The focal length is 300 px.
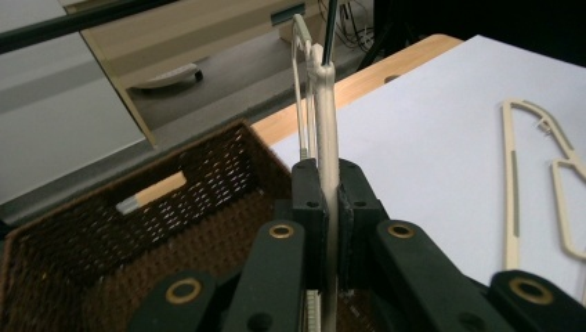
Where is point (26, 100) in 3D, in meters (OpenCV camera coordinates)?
(-0.953, -0.234, 1.067)

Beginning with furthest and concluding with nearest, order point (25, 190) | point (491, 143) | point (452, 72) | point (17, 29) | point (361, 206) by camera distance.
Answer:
point (25, 190)
point (17, 29)
point (452, 72)
point (491, 143)
point (361, 206)

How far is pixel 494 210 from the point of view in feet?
1.216

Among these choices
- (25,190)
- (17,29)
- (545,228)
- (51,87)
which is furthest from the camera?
(25,190)

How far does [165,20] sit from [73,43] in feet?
1.135

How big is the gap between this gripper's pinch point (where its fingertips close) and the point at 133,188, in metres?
0.284

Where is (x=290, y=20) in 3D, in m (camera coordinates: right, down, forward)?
(-0.005, -0.754, 1.549)

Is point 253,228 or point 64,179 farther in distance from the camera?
point 64,179

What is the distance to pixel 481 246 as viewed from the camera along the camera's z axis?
13.38 inches

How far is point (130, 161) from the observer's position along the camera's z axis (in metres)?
1.397

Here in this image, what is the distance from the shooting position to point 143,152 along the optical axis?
56.10 inches

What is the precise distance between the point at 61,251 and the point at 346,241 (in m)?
0.357

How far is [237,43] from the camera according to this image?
1.464m

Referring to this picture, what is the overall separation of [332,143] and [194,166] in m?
0.300

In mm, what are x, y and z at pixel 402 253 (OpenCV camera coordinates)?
(24, 19, 64)

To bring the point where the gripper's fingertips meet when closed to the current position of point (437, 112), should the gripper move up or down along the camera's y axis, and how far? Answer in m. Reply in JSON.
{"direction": "up", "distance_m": 0.097}

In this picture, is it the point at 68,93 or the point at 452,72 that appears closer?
the point at 452,72

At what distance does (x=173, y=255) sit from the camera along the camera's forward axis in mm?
372

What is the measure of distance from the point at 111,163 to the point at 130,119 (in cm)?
22.6

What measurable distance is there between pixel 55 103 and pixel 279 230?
1400 mm

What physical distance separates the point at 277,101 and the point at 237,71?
455 millimetres

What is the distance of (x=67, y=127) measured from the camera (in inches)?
46.83

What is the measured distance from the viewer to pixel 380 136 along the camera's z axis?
48.7 centimetres

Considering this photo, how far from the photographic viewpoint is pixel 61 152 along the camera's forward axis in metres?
1.228

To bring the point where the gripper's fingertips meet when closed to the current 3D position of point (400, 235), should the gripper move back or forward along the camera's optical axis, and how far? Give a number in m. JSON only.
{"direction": "back", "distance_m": 0.042}

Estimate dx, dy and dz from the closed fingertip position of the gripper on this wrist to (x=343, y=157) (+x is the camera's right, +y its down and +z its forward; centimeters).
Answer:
(6.9, -1.9, 35.1)

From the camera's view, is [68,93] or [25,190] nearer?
[68,93]
